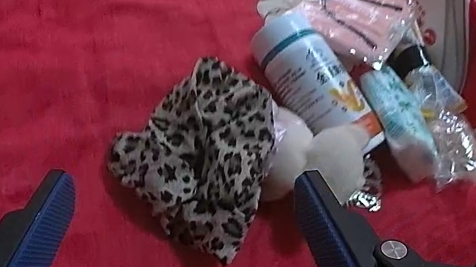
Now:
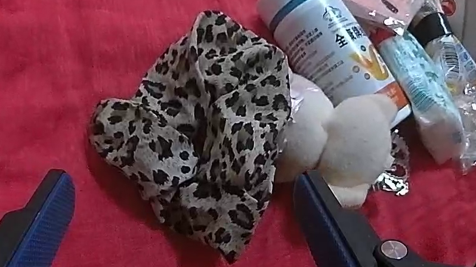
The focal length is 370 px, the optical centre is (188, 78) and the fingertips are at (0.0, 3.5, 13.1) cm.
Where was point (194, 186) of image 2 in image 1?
[194, 204]
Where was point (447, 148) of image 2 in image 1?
[419, 168]
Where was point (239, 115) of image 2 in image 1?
[230, 146]
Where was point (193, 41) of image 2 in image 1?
[193, 84]
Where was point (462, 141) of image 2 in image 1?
[434, 162]
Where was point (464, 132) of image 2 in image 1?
[436, 154]
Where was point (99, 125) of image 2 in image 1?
[115, 154]
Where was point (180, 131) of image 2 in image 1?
[182, 159]
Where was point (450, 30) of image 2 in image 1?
[428, 60]
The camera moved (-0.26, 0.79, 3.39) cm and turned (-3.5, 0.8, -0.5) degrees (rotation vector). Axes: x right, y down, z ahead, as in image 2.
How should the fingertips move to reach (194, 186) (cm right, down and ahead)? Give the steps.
In image 1: (194, 204)
Lens distortion: small
Without the rotation = (194, 204) rotated by (3.5, -0.8, 0.5) degrees = (188, 179)
Disparity in y = 179 - 186 = -7 px, too small to triangulate
Estimated depth ≈ 14.5 cm
Right of the camera ≈ 0.3 cm
Down from the camera ≈ 4.4 cm
From the fingertips = (right, down, depth) - fingertips = (0.3, 4.4, 14.5) - (0.0, 3.5, 13.1) = (0.3, 0.9, 1.4) cm
If I closed now, would that point be between the fingertips? maybe
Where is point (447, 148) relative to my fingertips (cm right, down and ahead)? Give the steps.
In image 1: (419, 168)
Lens distortion: too large to triangulate
Estimated depth ≈ 17.7 cm
Right of the camera ≈ 15.4 cm
Down from the camera ≈ 4.2 cm
From the fingertips = (right, down, depth) - fingertips = (15.4, 4.2, 17.7) - (0.0, 3.5, 13.1) = (15.4, 0.7, 4.6) cm
If I closed now, would that point be between the fingertips? no
